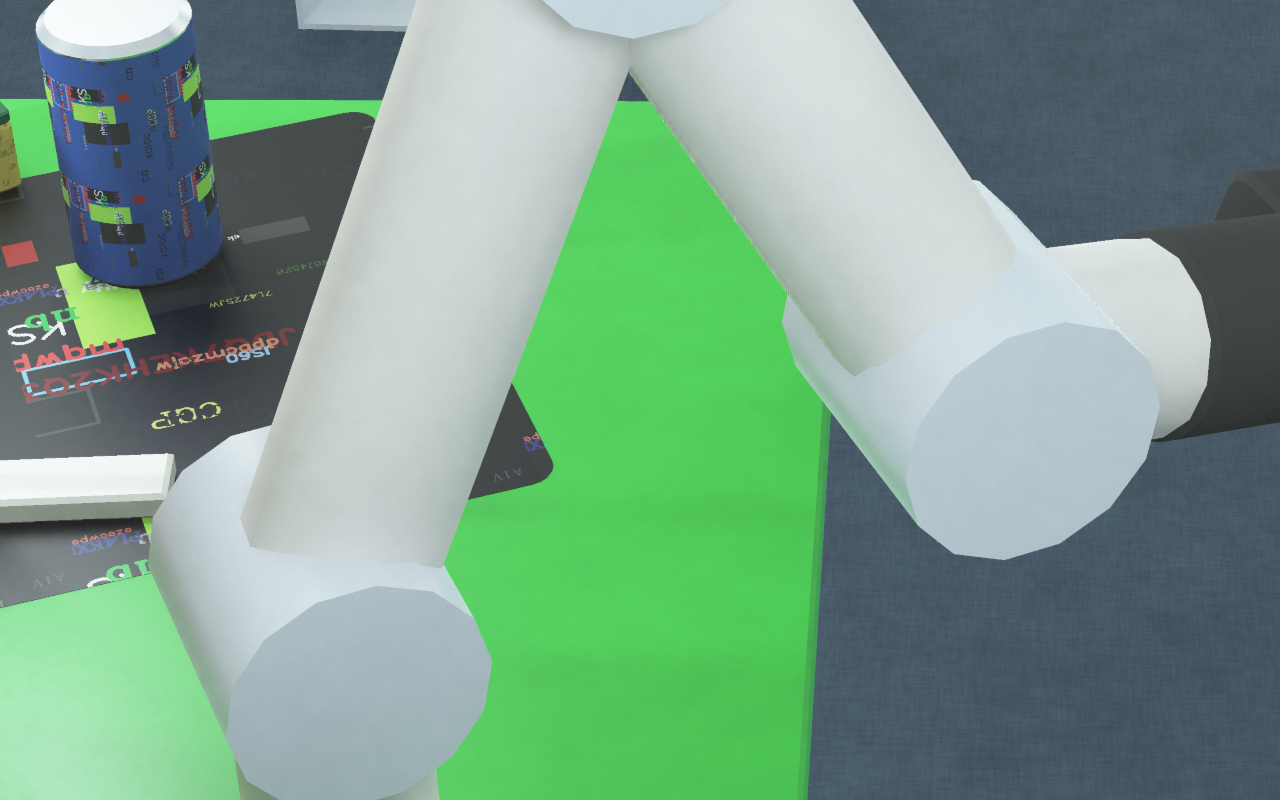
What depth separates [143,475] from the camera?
136.1 cm

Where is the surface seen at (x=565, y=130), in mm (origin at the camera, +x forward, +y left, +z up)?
(953, 21, 75)

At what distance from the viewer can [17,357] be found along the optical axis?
1.453 meters

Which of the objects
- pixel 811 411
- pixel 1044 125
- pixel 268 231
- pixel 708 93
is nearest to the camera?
pixel 708 93

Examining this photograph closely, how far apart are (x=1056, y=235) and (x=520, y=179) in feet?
7.048

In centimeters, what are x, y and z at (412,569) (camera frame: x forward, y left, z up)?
(101.4, 6.8, -5.0)

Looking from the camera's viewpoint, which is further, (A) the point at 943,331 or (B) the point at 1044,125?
(B) the point at 1044,125

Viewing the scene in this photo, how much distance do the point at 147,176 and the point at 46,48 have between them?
0.069 m

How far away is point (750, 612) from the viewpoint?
1294 mm

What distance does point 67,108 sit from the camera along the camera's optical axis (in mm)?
1441

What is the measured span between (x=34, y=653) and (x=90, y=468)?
0.331 feet

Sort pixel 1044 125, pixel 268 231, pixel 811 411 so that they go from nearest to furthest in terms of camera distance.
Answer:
1. pixel 811 411
2. pixel 268 231
3. pixel 1044 125

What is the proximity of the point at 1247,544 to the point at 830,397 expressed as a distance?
1706 mm

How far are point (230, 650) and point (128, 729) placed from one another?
263 millimetres

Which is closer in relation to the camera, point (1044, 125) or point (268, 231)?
point (268, 231)

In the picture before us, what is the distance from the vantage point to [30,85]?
3361 mm

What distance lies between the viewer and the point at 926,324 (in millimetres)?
994

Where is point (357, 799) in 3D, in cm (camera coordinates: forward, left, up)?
(104.0, 8.6, -12.2)

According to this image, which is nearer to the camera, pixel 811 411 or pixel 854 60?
pixel 854 60

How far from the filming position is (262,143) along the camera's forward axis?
1.587m

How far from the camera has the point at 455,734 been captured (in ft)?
3.414

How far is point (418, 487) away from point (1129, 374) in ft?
0.694

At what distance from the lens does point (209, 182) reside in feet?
4.873
